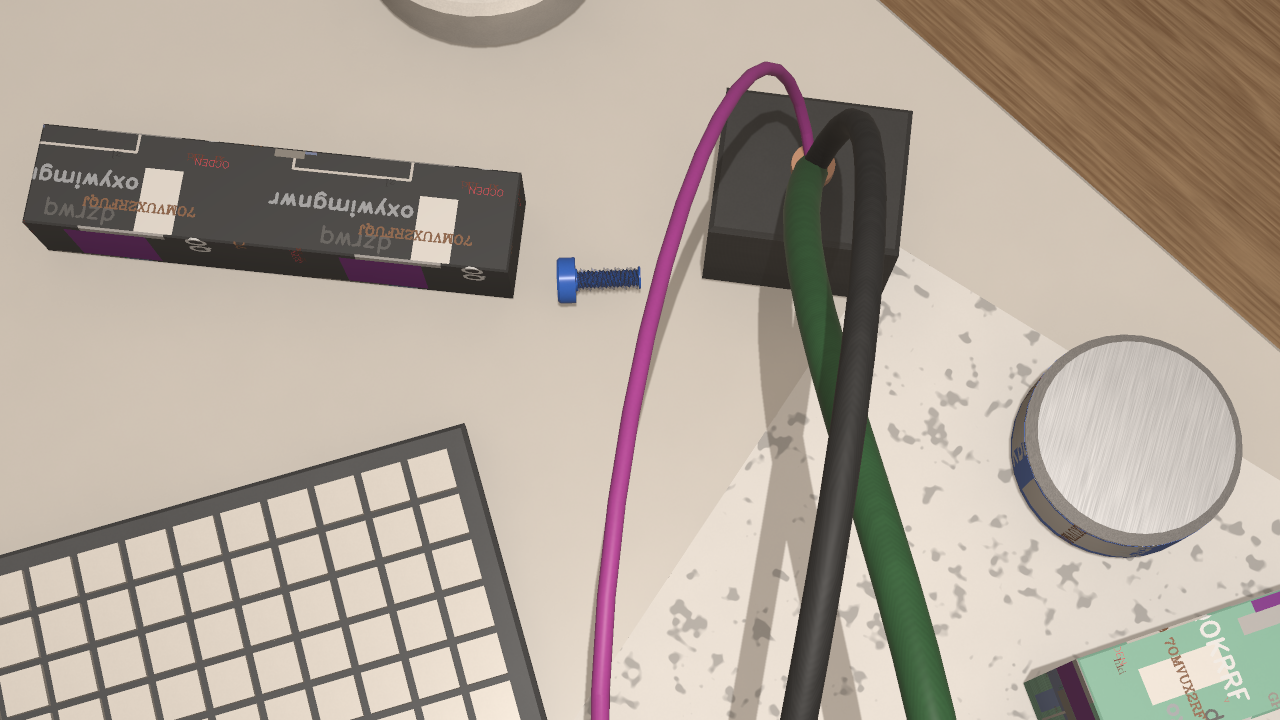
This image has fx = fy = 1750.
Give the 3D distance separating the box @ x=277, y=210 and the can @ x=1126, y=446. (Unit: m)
0.348
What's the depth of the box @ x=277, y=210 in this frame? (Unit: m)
0.703
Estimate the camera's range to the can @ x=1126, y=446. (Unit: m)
0.678
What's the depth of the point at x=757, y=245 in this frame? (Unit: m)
0.684
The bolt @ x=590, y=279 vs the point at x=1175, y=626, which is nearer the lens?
point at x=1175, y=626
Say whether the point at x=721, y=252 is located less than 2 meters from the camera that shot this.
Yes.
